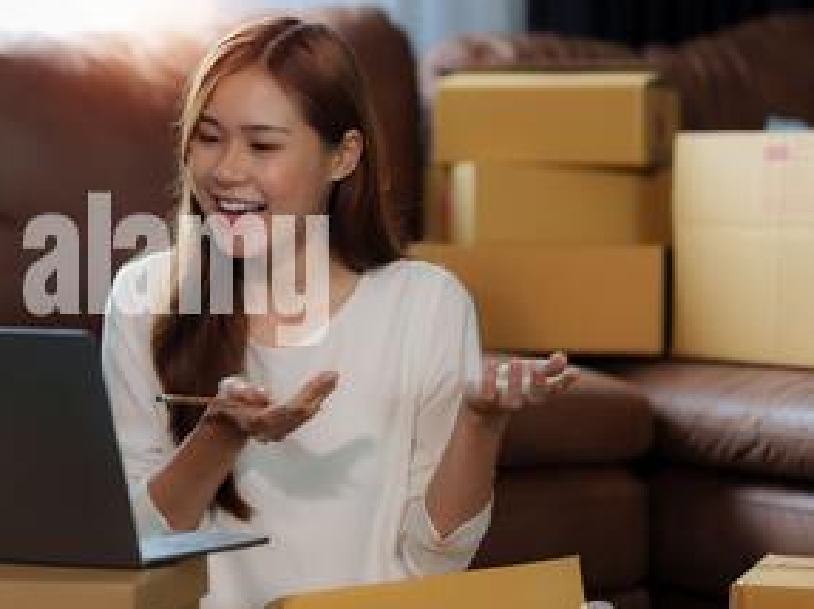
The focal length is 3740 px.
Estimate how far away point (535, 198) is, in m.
5.37
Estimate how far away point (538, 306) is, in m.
5.32
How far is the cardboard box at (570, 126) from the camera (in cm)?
535.1
